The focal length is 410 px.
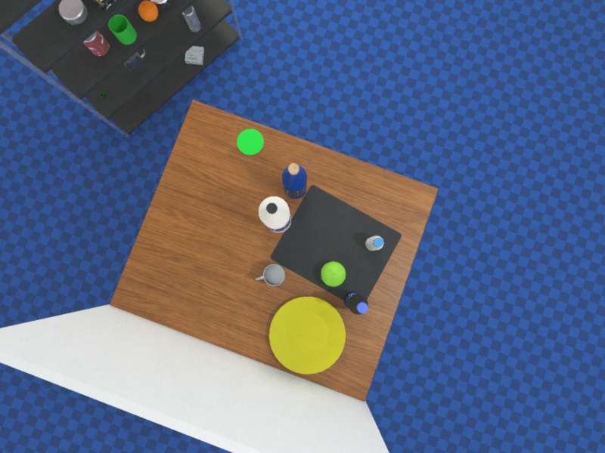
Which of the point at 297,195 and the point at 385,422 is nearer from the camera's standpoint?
the point at 297,195

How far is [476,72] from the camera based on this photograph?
2.161 metres

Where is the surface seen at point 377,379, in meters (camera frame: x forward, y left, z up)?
(2.027, -0.368, -0.749)

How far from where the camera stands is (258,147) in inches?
56.63

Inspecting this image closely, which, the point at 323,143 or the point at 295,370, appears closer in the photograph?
the point at 295,370

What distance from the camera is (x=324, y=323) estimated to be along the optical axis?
1.387 meters

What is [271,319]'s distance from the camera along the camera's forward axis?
139.2 cm

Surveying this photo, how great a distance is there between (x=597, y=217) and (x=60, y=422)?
9.345 feet

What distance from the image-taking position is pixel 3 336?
0.874 metres

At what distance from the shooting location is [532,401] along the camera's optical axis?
79.47 inches

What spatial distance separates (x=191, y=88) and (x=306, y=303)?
137.6 centimetres

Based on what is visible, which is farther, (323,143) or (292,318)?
(323,143)

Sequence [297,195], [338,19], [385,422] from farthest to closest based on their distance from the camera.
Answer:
[338,19]
[385,422]
[297,195]

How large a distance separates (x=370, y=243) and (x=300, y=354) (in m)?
0.437

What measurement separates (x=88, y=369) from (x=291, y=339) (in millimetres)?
665

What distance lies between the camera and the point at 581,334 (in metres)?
2.046

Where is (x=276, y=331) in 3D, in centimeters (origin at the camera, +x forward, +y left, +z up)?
(137.3, 8.6, -35.0)

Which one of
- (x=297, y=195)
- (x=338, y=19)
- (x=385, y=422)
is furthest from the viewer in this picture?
(x=338, y=19)

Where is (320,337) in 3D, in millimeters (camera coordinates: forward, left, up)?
(1383, -59, -372)

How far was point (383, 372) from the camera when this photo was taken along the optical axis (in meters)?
2.030

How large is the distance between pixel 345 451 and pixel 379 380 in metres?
1.150

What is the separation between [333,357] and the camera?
4.468ft

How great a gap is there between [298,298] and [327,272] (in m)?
0.135
